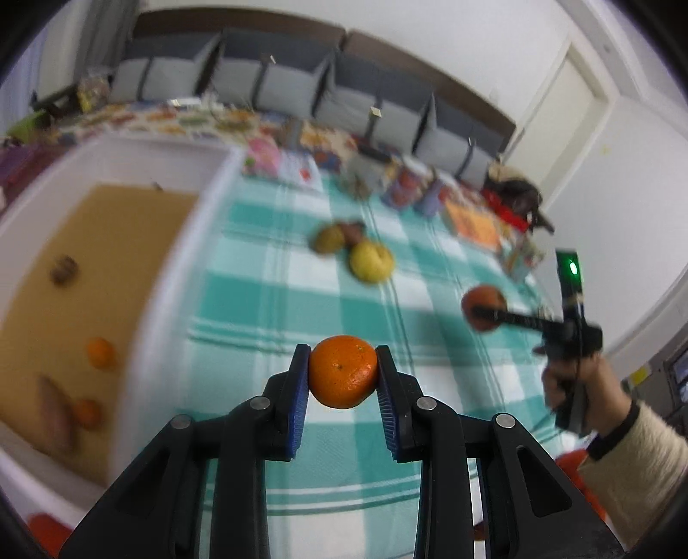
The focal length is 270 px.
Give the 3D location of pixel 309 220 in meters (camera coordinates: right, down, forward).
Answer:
(-0.055, -0.113, 0.459)

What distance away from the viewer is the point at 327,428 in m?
0.24

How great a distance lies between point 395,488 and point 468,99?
6.009 ft

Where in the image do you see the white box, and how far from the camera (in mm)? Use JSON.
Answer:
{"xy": [172, 275], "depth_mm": 182}

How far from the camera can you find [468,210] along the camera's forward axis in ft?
2.42

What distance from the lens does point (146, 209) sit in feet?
1.08

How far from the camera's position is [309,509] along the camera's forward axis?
181 mm

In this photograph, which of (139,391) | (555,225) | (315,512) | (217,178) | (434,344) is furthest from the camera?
(555,225)

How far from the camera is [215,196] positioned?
0.853ft

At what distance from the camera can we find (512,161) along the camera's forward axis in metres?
1.78

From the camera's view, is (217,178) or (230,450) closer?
(230,450)

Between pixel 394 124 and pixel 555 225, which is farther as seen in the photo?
pixel 555 225

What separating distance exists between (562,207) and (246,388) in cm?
284.3

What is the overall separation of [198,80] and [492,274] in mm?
1506

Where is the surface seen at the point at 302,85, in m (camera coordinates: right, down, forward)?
(-0.181, -0.941, 0.991)

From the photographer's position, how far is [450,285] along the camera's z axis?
0.49 m

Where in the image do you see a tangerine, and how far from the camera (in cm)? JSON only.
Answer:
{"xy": [342, 370], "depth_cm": 10.3}

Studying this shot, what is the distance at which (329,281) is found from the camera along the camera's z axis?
1.253 feet
